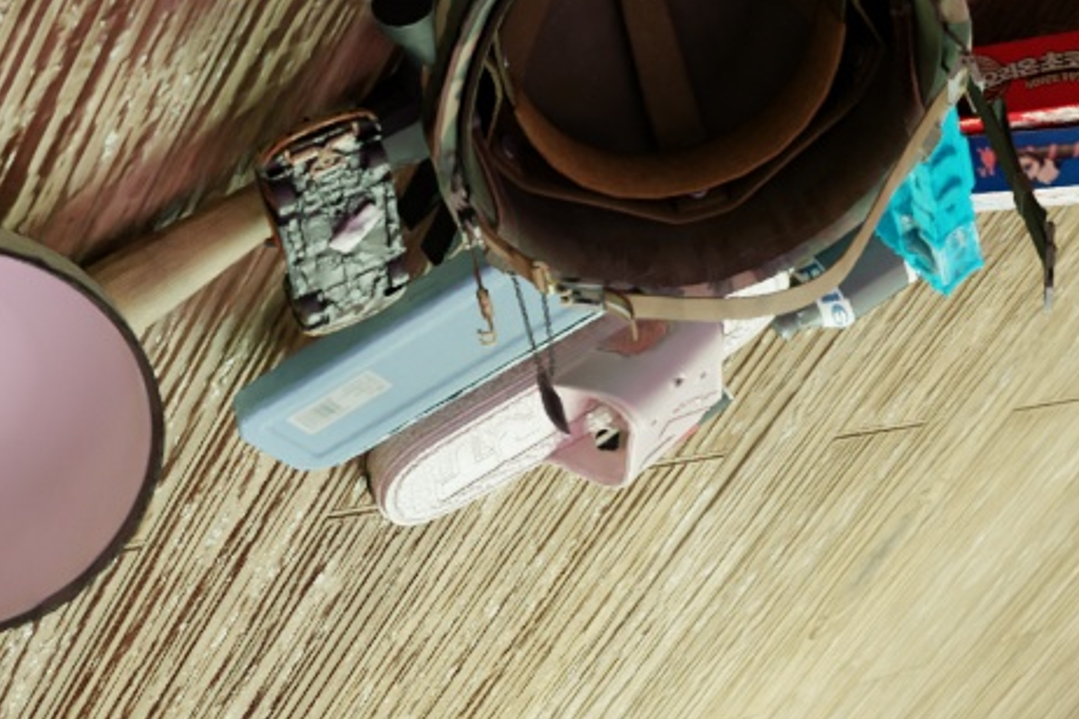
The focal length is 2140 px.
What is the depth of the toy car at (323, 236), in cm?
78.9
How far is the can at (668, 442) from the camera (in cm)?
116.0
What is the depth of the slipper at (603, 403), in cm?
107.7
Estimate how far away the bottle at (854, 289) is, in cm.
115.5
